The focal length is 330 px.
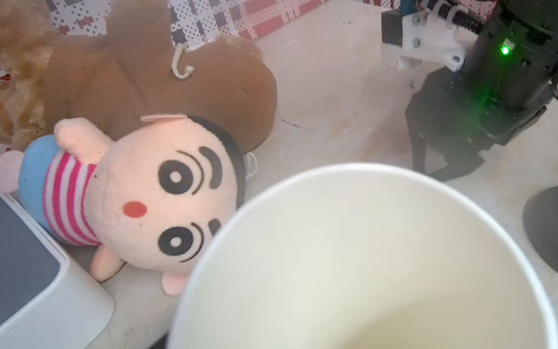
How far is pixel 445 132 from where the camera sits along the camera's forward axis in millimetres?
228

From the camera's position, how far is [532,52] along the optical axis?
0.168 meters

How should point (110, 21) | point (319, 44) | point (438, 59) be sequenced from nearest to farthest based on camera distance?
point (438, 59), point (110, 21), point (319, 44)

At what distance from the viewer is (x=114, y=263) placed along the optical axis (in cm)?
32.3

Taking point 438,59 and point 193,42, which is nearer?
point 438,59

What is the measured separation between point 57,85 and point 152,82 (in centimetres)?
7.1

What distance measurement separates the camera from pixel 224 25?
642 millimetres

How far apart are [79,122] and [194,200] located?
4.35 inches

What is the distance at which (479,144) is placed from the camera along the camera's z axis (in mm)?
209

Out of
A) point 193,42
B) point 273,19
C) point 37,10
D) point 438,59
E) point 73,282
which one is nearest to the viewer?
point 438,59

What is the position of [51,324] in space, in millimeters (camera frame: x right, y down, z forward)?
(-142, 89, 269)

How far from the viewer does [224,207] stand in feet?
0.907

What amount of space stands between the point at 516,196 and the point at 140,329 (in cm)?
32.6

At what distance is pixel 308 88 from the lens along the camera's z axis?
47.0cm

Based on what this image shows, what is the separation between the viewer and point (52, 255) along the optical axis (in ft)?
0.927

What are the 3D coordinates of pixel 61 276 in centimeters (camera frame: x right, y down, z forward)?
(-13.7, 6.1, 26.7)

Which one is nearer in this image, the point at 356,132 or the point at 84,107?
the point at 84,107

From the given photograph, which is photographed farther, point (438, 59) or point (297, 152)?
point (297, 152)

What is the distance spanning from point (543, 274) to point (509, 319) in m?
0.213

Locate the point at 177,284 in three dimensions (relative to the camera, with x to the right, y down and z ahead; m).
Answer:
(-0.076, 0.080, 0.301)

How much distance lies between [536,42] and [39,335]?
0.356 metres

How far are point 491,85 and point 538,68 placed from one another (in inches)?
1.20

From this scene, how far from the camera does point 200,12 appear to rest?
1.996 feet
